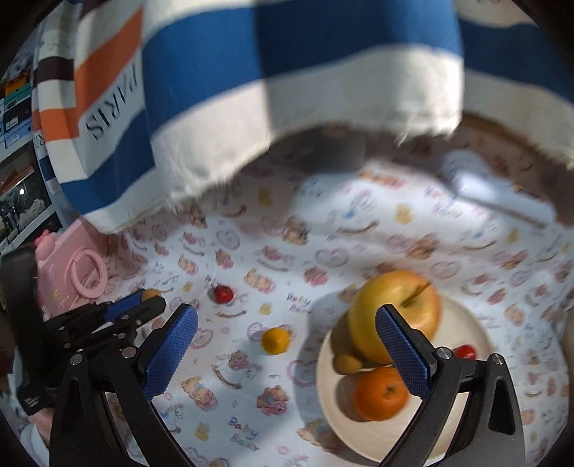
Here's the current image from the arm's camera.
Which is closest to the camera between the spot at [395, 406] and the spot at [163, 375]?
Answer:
It looks like the spot at [163, 375] is nearer.
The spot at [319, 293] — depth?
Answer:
Roughly 10.6 inches from the viewpoint.
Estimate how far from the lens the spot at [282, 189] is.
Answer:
8.1 inches or so.
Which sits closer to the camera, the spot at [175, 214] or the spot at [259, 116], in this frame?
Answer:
Looks like the spot at [259, 116].
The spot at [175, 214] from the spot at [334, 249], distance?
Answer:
About 8.2 inches, straight-line.
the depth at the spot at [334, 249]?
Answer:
Approximately 8.8 inches.
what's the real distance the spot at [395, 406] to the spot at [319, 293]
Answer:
It comes to 6.6 inches.
